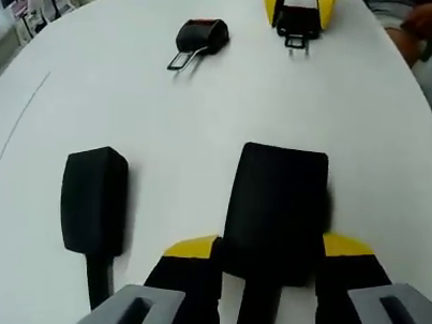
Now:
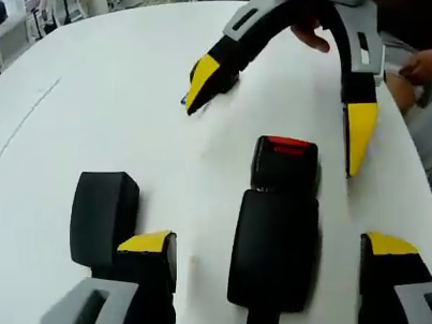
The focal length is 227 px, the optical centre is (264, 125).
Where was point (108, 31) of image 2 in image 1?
[96, 16]
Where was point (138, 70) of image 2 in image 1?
[126, 45]
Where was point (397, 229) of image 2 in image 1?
[414, 185]
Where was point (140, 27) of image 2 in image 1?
[128, 6]
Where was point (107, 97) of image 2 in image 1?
[96, 77]
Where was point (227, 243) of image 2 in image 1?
[224, 212]
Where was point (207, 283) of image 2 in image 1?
hidden
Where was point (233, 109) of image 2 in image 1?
[224, 67]
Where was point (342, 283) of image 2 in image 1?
hidden
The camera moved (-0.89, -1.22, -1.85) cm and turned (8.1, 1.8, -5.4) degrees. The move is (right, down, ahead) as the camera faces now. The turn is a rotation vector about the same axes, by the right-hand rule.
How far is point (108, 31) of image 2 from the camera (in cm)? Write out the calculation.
Same point in image 1: (96, 16)
Lens distortion: too large to triangulate
Depth by eye: about 45.4 cm
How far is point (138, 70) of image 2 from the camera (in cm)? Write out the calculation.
Same point in image 1: (126, 45)
Lens distortion: too large to triangulate
Depth by eye: about 29.8 cm
